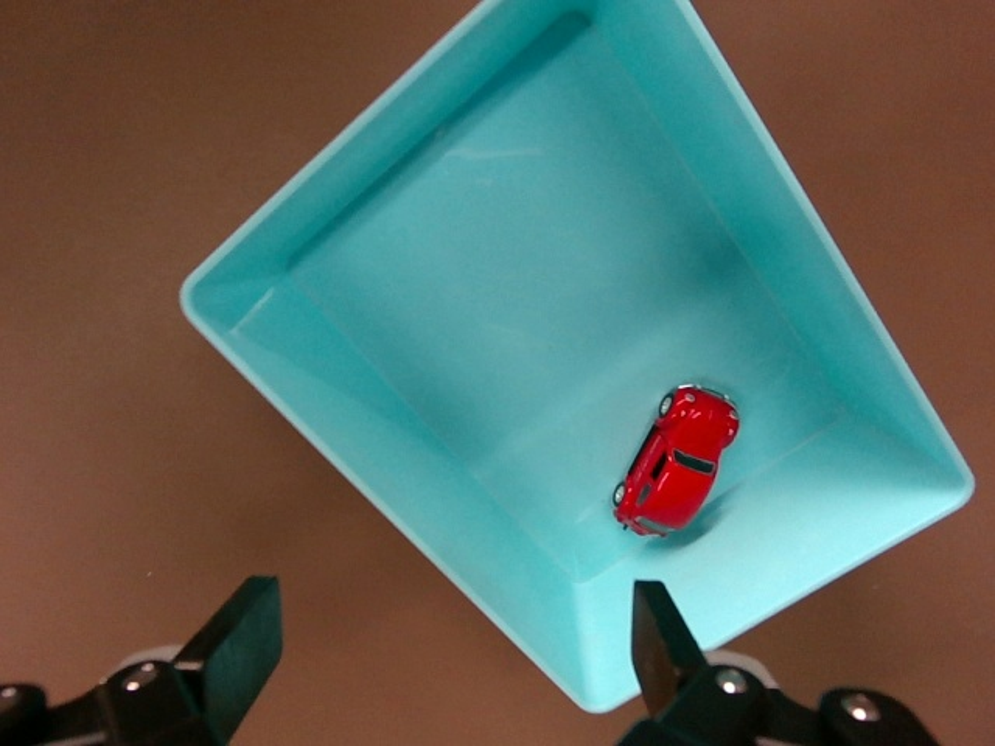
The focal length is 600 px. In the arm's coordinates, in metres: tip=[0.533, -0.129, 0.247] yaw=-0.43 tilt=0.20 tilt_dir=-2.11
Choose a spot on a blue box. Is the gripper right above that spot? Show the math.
Blue box: pixel (565, 229)
Where the gripper would land: (487, 360)
Error right in the picture ≈ 0.047 m
Error up in the picture ≈ 0.080 m
Picture right, in the arm's axes = (cos(yaw), sin(yaw)) = (cos(-0.43), sin(-0.43)) = (0.909, -0.417)
Picture up, in the arm's axes = (-sin(yaw), cos(yaw)) = (0.417, 0.909)
Move = error right × picture right + error up × picture up = 0.047 × (0.909, -0.417) + 0.080 × (0.417, 0.909) = (0.076, 0.053) m
Goal = tip + move = (0.533, -0.129) + (0.076, 0.053) = (0.609, -0.076) m
Distance to move = √(0.076² + 0.053²) = 0.093 m
Lined up (within 0.02 m)? 0.093 ≥ 0.02, so no
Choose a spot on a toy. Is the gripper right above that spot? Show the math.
Toy: pixel (669, 482)
Where the gripper would land: (487, 360)
Error right in the picture ≈ 0.108 m
Error up in the picture ≈ -0.065 m
Picture right, in the arm's axes = (cos(yaw), sin(yaw)) = (cos(-0.43), sin(-0.43)) = (0.909, -0.417)
Picture up, in the arm's axes = (-sin(yaw), cos(yaw)) = (0.417, 0.909)
Move = error right × picture right + error up × picture up = 0.108 × (0.909, -0.417) + (-0.065) × (0.417, 0.909) = (0.071, -0.104) m
Goal = tip + move = (0.533, -0.129) + (0.071, -0.104) = (0.604, -0.233) m
Distance to move = √(0.071² + (-0.104)²) = 0.126 m
Lined up (within 0.02 m)? 0.126 ≥ 0.02, so no
